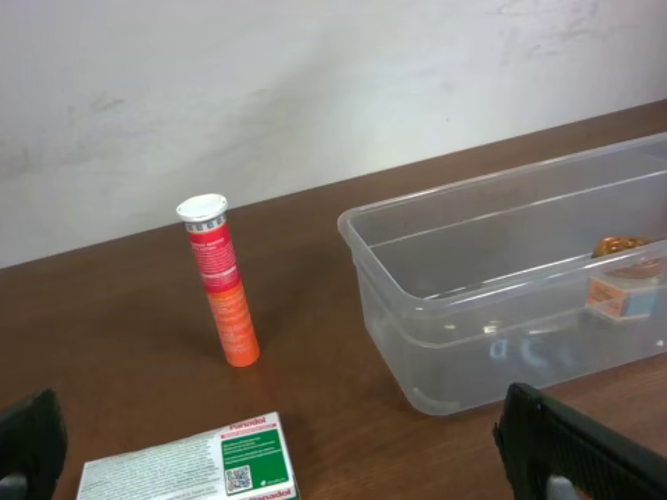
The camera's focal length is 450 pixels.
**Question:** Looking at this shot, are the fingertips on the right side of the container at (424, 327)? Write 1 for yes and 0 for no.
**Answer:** 0

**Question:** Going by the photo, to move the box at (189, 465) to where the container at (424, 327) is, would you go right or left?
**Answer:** right

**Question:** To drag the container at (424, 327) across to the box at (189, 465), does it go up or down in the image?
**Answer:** down

